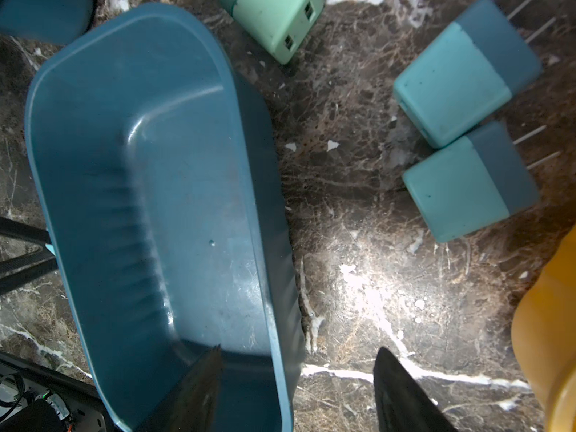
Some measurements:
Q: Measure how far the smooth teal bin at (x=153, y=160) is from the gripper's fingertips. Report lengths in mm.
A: Looks like 186 millimeters.
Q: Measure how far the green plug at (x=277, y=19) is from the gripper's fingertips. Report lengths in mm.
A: Looks like 156 millimeters.
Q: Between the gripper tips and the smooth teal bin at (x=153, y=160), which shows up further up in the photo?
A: The smooth teal bin at (x=153, y=160) is further up in the photo.
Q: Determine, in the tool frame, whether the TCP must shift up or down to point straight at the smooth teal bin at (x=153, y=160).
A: Shift up.
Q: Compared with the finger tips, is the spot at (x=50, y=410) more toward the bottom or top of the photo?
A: The spot at (x=50, y=410) is closer to the bottom edge than the finger tips.
